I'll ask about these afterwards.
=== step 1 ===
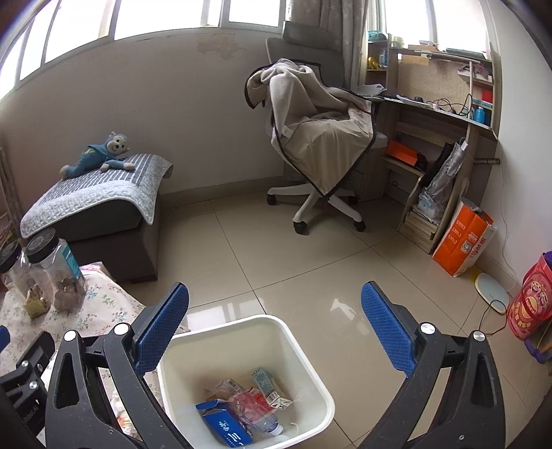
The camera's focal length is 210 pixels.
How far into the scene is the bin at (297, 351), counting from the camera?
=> Somewhere near 0.281 meters.
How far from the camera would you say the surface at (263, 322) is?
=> Around 0.333 meters.
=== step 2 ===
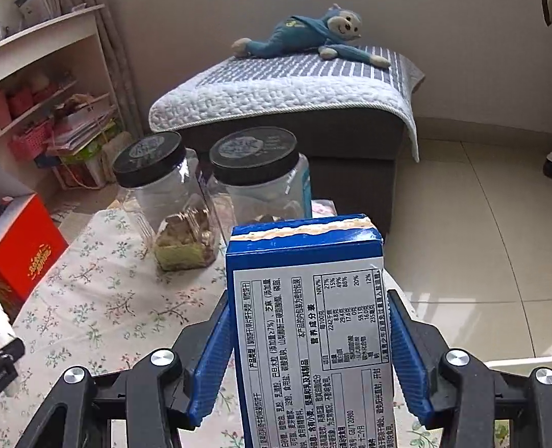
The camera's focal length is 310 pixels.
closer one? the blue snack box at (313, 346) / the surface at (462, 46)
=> Going with the blue snack box at (313, 346).
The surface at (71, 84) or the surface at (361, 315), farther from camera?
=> That's the surface at (71, 84).
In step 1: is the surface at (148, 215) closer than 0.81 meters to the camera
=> yes
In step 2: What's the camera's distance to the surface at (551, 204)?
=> Its depth is about 0.717 meters.
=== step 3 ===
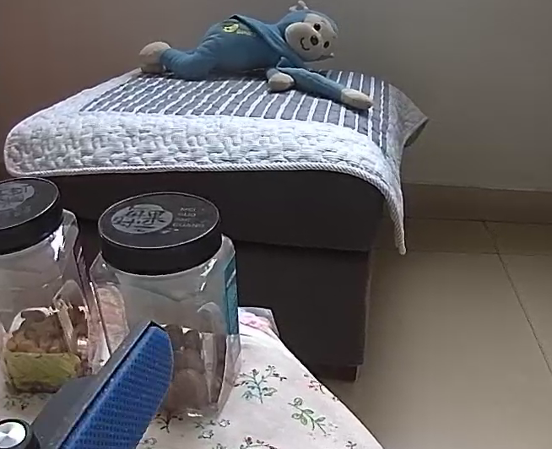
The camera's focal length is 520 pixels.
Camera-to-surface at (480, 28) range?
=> I'd say 1.062 meters.
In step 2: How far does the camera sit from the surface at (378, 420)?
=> It's about 0.091 meters away.
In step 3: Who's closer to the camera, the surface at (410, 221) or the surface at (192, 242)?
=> The closer one is the surface at (192, 242).
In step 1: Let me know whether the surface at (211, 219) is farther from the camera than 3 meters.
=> no
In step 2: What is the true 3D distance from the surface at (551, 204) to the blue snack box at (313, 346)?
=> I get 1.063 meters.
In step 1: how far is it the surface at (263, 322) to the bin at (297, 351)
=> 0.079 meters
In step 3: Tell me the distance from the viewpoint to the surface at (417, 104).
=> About 1.165 meters from the camera.
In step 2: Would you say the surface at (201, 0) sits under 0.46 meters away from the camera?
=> no
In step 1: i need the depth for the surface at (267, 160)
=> About 1.323 meters from the camera.
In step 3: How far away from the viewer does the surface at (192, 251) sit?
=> Approximately 0.349 meters.
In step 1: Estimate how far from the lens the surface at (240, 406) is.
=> Close to 0.321 meters.
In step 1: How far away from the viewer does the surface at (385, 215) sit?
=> The depth is 1.216 meters.
